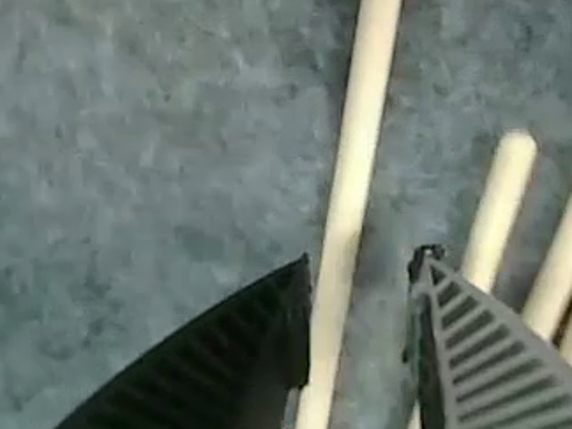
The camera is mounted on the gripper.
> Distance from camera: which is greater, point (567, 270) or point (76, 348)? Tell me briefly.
Looks like point (76, 348).
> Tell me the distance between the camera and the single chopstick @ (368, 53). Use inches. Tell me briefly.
The camera is 4.6 inches from the single chopstick @ (368, 53).
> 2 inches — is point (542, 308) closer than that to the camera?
No
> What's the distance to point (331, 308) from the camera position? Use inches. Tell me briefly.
Its depth is about 5.4 inches.
